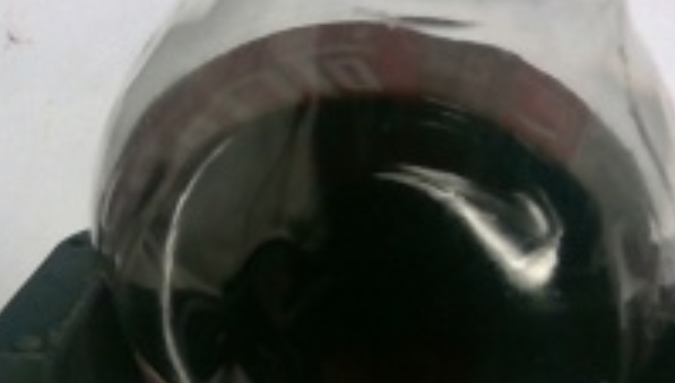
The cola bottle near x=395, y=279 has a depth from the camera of 7.1 cm.
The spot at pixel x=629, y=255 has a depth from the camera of 7.8 cm.
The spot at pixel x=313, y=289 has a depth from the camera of 7.1 cm.
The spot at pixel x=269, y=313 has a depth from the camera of 7.2 cm.
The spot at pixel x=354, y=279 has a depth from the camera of 7.1 cm.
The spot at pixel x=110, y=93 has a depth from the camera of 25.8 cm.
